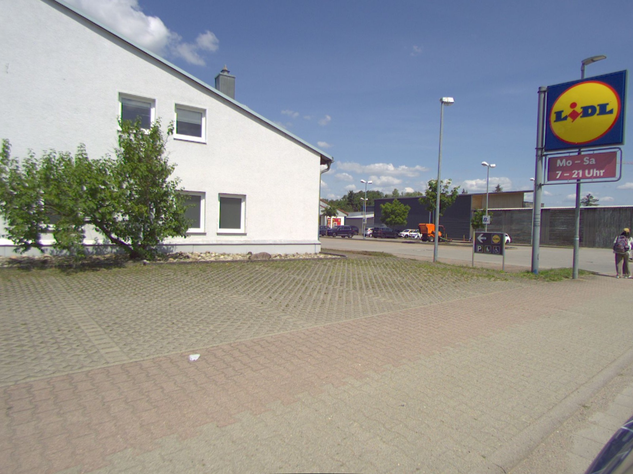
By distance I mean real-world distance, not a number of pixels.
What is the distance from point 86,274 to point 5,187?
2489mm

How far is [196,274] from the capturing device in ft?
29.5

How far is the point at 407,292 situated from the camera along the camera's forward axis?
8060 millimetres

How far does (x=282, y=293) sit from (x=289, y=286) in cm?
67

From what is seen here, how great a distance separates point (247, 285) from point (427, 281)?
174 inches

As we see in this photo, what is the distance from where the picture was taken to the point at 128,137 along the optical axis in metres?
8.99

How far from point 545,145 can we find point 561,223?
156 ft

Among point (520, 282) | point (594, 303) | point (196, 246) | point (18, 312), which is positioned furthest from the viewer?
point (196, 246)

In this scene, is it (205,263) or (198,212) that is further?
(198,212)

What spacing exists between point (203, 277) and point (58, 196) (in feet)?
13.5

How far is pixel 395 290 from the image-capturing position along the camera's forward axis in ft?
27.1

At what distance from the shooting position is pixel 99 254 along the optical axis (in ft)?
37.8

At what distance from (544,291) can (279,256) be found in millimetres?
7796

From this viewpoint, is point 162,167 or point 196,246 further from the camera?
point 196,246

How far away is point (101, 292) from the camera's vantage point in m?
6.78

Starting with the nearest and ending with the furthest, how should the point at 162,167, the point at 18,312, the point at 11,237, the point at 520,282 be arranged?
the point at 18,312 → the point at 11,237 → the point at 520,282 → the point at 162,167

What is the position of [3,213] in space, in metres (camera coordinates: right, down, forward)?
(-6.51, -0.48, 8.17)

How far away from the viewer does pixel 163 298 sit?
6572 millimetres

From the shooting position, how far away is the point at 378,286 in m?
8.58

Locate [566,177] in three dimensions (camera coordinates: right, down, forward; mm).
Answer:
(7453, -1708, 11664)

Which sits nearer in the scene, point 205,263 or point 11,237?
point 11,237

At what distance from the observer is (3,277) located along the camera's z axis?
7.68 metres

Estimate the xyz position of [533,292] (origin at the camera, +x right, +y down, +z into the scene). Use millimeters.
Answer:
(4788, 1188, 8657)
